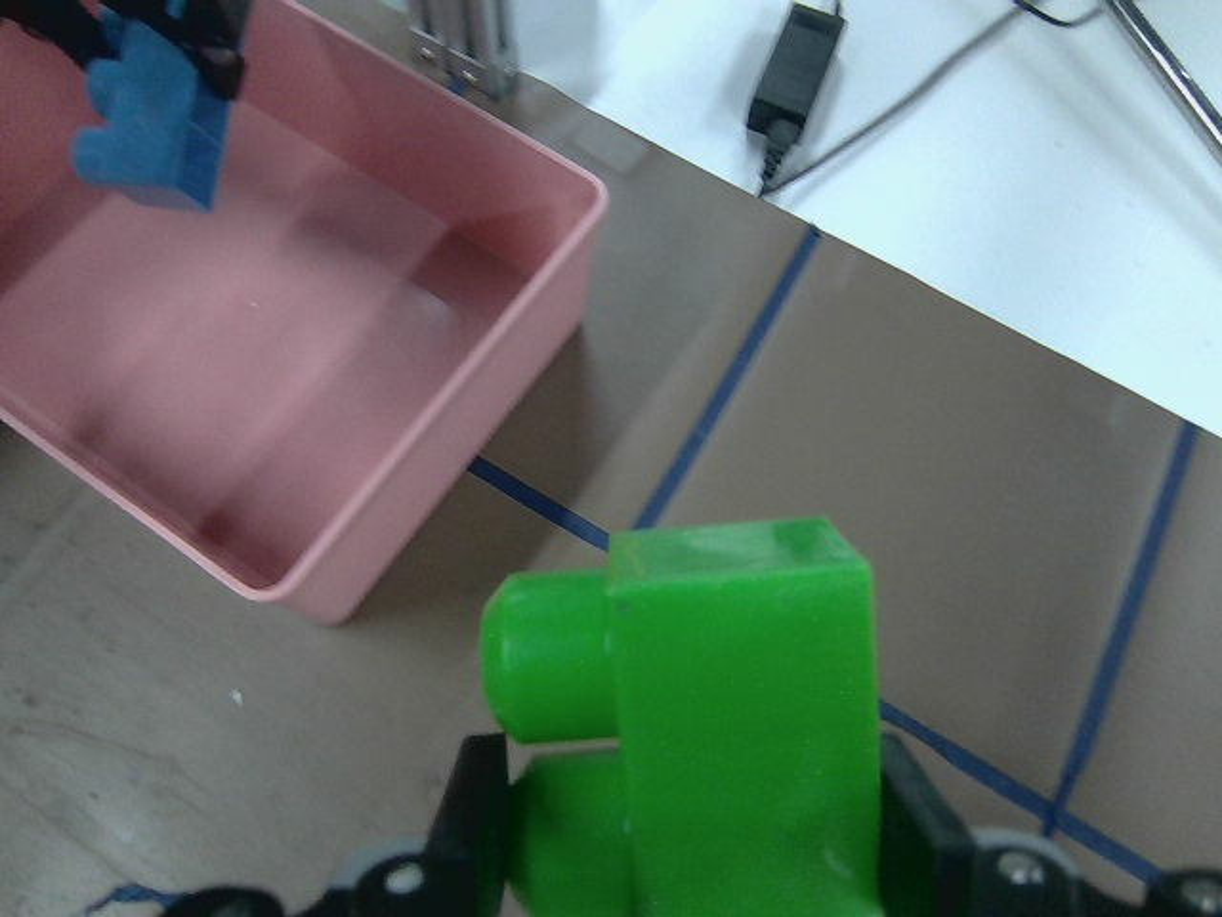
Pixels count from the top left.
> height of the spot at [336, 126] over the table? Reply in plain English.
Measured up from the table, the spot at [336, 126] is at 3.2 cm.
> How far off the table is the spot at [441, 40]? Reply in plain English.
Measured up from the table, the spot at [441, 40] is at 2.9 cm.
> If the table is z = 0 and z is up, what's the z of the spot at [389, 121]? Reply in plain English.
The spot at [389, 121] is 6.2 cm above the table.
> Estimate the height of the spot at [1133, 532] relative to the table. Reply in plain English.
Measured up from the table, the spot at [1133, 532] is at 0.0 cm.
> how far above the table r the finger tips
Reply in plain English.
The tool tip's height over the table is 26.9 cm.
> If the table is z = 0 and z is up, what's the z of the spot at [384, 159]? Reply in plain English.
Measured up from the table, the spot at [384, 159] is at 2.8 cm.
